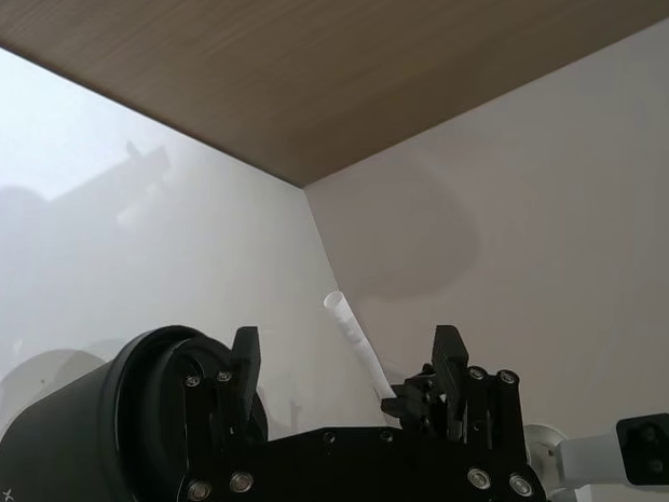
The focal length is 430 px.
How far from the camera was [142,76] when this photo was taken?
361mm

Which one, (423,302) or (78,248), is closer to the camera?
(78,248)

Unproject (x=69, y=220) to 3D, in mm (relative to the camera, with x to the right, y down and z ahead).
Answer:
(-181, -21, 288)

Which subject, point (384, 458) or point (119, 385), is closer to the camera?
point (384, 458)

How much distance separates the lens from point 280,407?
1.510 ft

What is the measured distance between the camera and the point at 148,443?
160 millimetres

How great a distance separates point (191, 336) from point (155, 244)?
184 millimetres

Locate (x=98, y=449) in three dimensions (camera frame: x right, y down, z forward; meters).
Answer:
(-0.087, 0.073, 0.154)

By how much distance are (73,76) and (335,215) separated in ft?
1.643

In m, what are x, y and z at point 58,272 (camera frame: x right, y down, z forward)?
(-0.174, 0.014, 0.265)

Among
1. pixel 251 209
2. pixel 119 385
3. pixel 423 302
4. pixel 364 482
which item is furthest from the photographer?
pixel 423 302

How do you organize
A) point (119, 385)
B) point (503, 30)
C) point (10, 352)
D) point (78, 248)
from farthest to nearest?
point (503, 30), point (78, 248), point (10, 352), point (119, 385)

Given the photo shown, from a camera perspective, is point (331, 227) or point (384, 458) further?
point (331, 227)

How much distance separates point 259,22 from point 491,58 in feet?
1.085

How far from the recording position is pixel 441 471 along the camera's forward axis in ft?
0.381

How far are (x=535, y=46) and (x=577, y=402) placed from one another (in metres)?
0.504

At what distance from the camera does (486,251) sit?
68.0cm

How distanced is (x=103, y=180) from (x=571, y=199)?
2.013 ft

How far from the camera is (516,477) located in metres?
0.113

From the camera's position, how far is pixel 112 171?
34.6cm

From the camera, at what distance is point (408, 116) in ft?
2.079

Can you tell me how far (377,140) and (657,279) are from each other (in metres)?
0.451

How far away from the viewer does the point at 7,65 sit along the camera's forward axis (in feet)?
0.935
